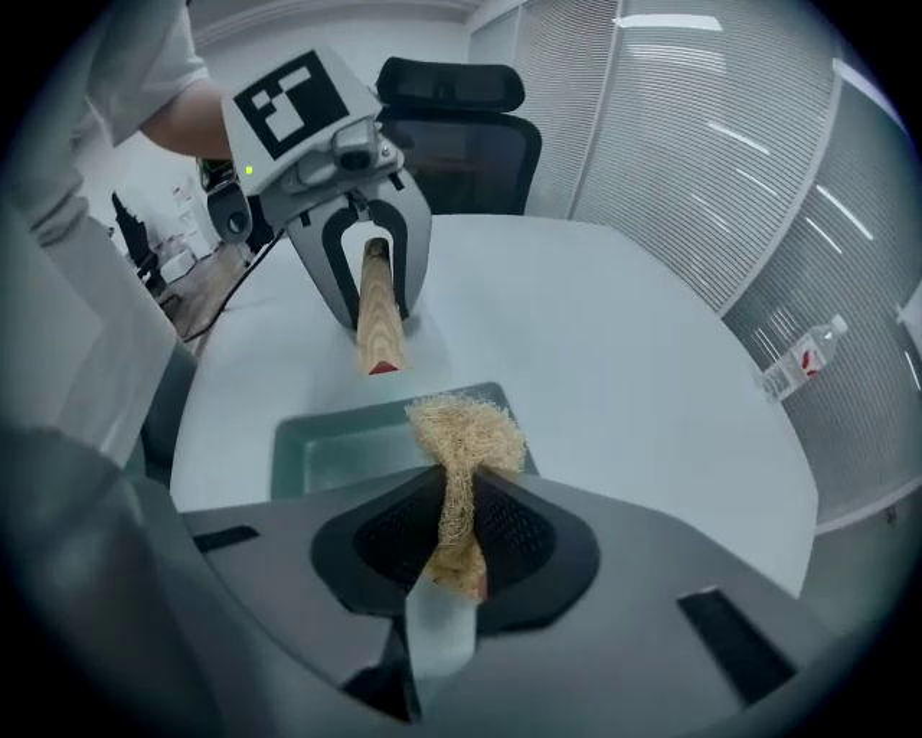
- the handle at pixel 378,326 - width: 3.1cm
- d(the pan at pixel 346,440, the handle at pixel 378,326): 9.0cm
